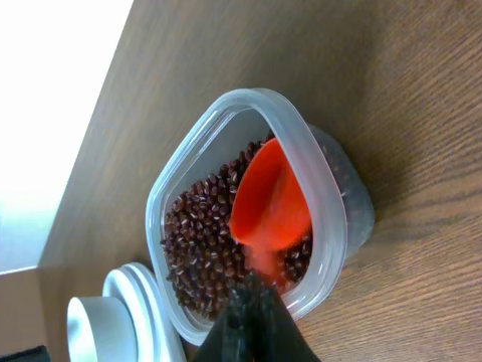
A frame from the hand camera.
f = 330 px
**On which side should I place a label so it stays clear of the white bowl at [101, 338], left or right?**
right

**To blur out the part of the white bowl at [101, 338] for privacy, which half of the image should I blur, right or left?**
left

